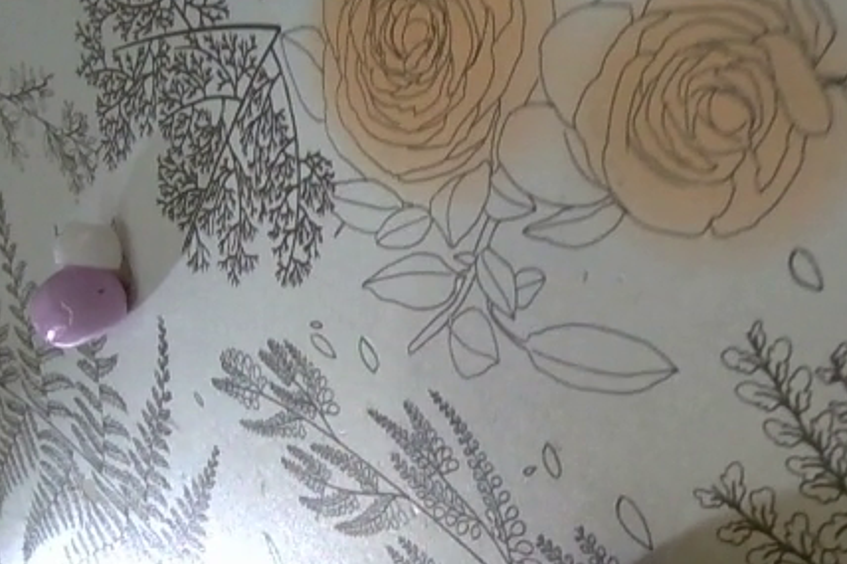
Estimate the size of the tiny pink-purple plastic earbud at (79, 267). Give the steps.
Real span ~ 2.3 cm
Edges: (79, 224), (79, 343)
Span in the image = 343 - 224 = 119 px
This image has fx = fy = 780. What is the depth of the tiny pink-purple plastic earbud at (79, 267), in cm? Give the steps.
Distance = focal length * real span / span in the image = 780 * 2.3 / 119 = 15.1 cm
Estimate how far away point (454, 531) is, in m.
0.11
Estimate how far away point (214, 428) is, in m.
0.15
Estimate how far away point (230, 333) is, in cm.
13.8
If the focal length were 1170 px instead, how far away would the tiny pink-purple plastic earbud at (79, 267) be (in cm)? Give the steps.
Distance = focal length * real span / span in the image = 1170 * 2.3 / 119 = 22.6 cm
